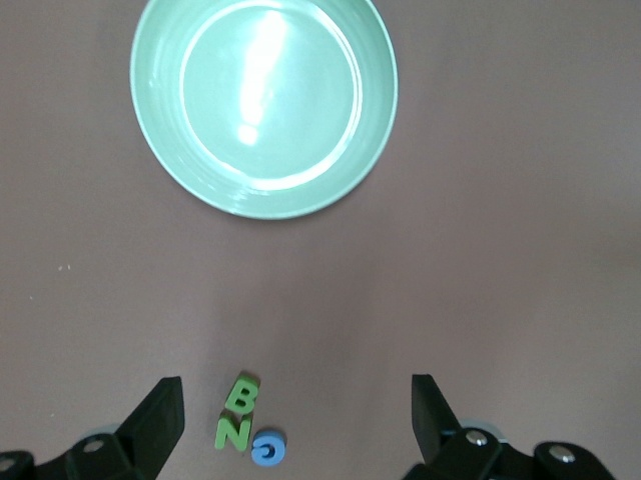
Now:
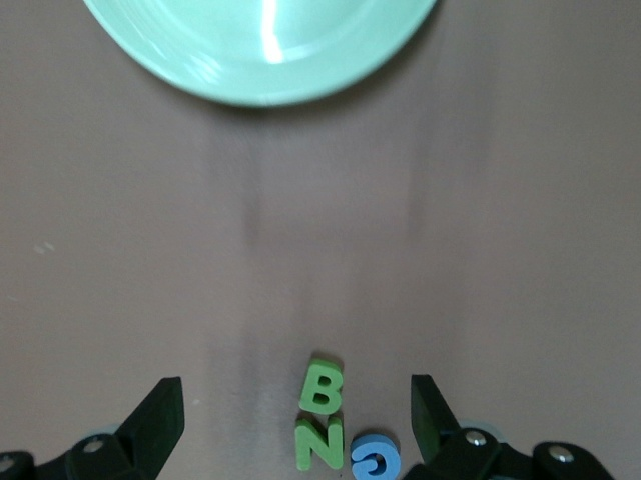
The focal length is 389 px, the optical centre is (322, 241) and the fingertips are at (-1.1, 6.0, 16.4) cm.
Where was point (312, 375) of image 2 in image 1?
[238, 387]
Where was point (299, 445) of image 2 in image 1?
[219, 431]
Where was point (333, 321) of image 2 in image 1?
[259, 353]
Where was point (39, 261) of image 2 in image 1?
[58, 276]
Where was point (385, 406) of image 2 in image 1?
[282, 413]
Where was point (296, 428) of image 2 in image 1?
[219, 420]
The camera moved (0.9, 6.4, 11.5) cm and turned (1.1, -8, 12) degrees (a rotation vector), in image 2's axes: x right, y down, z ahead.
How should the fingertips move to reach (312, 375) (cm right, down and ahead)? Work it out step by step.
In image 1: (238, 387)
Lens distortion: small
Corrected for the turn = (238, 387) rotated by (-1.1, 8, -12) degrees = (325, 402)
Shift in y = 402 - 375 = 27 px
Pixels from centre = 402 - 241 = 161 px
Depth = (focal length * move down - pixels from centre * move ahead) / shift = (389 * 6.4 - 161 * 11.5) / 27 = (2489.6 - 1851.5) / 27 = 638.1 / 27 = 23.6 cm
Right of the camera = (x - centre x) * depth / focal length = (312 - 322) * 23.6 / 389 = -0.6 cm
Down from the camera = (y - centre y) * depth / focal length = (375 - 241) * 23.6 / 389 = 8.1 cm
Offset = (right, down, depth) - fingertips = (-0.6, 8.1, 23.6) - (-1.1, 6.0, 16.4) = (0.5, 2.1, 7.2) cm
Is that point where the fingertips would close? no
